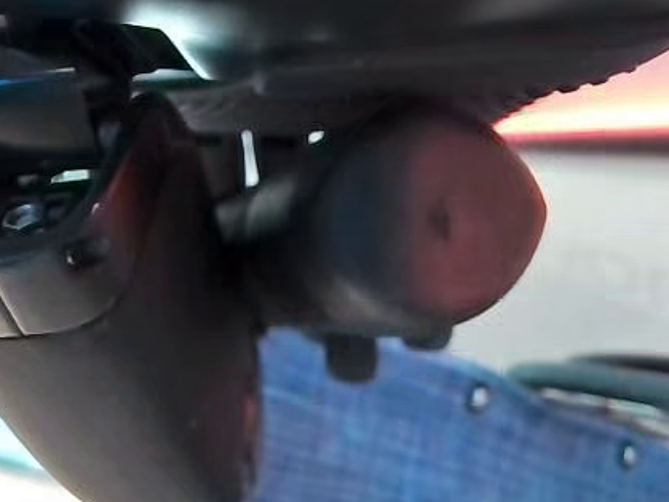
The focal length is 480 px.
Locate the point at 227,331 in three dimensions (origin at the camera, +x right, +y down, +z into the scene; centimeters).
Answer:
(-1.7, 1.3, 7.6)

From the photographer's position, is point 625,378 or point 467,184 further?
point 625,378

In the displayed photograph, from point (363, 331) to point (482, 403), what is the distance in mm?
202

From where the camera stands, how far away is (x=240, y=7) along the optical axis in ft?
0.160

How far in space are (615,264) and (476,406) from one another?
802mm

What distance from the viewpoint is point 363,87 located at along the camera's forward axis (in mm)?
63

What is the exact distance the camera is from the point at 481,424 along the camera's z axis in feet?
0.802

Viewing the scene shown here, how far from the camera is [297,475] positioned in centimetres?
18.9

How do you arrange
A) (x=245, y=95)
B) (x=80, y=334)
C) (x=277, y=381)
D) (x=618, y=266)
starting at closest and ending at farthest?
(x=80, y=334) < (x=245, y=95) < (x=277, y=381) < (x=618, y=266)

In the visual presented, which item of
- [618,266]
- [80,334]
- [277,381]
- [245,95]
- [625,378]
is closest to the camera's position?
[80,334]

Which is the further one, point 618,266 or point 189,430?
point 618,266

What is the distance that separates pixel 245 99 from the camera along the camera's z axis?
7.4 centimetres

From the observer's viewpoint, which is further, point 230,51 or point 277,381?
point 277,381

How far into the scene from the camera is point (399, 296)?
0.214 ft

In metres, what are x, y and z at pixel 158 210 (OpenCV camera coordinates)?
(-0.022, -0.005, 0.060)

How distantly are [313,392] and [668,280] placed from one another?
81.6 centimetres

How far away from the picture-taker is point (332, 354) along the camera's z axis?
0.132m

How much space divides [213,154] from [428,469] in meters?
0.188

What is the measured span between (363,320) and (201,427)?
29 mm

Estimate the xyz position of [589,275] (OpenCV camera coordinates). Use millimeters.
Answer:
(486, 50, 962)

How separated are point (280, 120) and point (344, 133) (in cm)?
1.5

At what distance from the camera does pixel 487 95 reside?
0.066 metres

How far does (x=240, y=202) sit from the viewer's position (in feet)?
0.290
